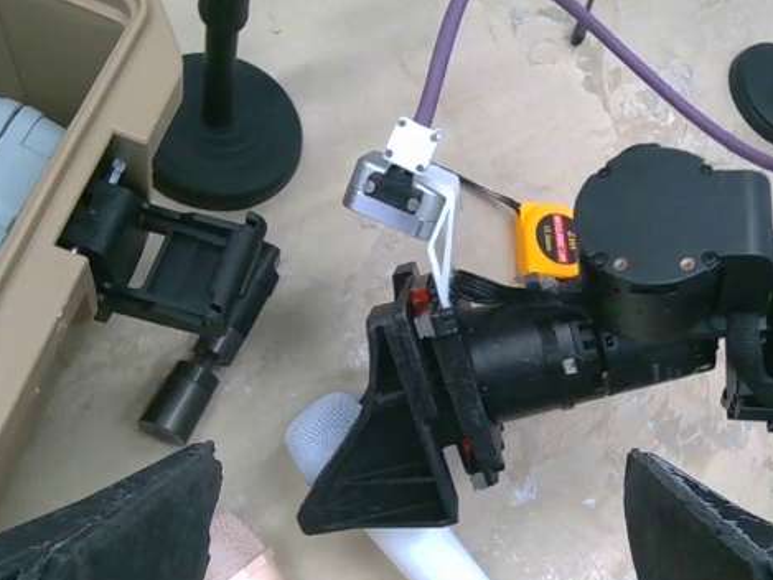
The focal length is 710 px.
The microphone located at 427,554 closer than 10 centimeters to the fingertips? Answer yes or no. no
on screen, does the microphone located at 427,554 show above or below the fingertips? below
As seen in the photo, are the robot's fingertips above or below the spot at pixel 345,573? above
